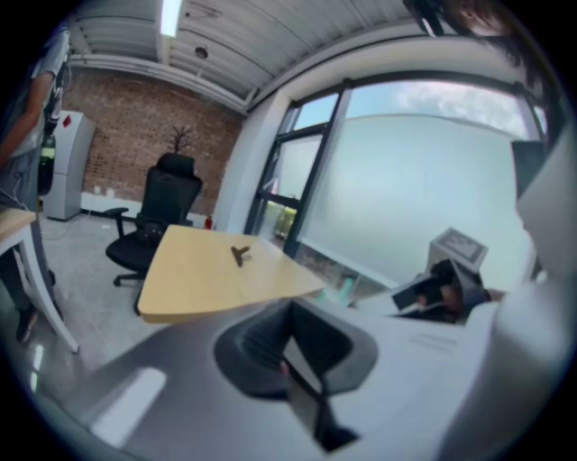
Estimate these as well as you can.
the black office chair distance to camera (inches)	37
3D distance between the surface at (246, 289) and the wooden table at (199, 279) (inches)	6
